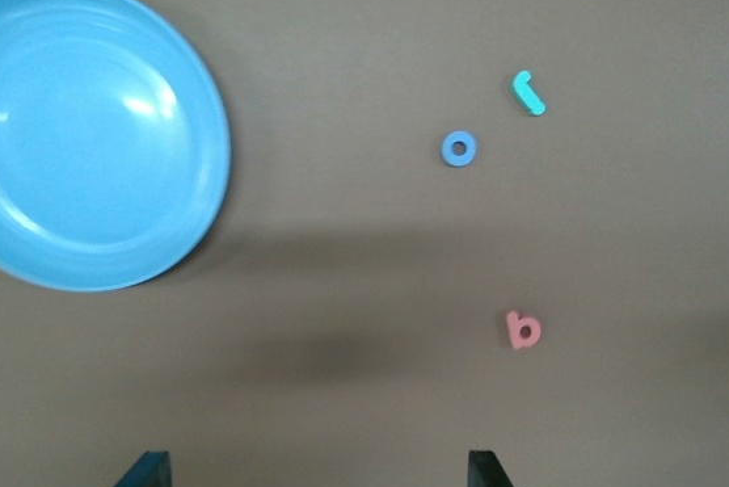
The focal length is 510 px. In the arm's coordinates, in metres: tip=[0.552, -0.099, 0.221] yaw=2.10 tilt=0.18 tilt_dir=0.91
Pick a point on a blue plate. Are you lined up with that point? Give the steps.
Blue plate: pixel (79, 131)
Spot straight below the gripper: (317, 275)
Error right in the image ≈ -0.159 m
Error up in the image ≈ 0.109 m
Image right, in the arm's axes = (cos(yaw), sin(yaw)) = (cos(2.10), sin(2.10)) = (-0.505, 0.863)
Image up, in the arm's axes = (-sin(yaw), cos(yaw)) = (-0.863, -0.505)
Move = error right × image right + error up × image up = -0.159 × (-0.505, 0.863) + 0.109 × (-0.863, -0.505) = (-0.014, -0.192) m
Goal = tip + move = (0.552, -0.099) + (-0.014, -0.192) = (0.538, -0.291) m
Length of the move = √((-0.014)² + (-0.192)²) = 0.193 m
Lined up (within 0.02 m)? 0.193 ≥ 0.02, so no
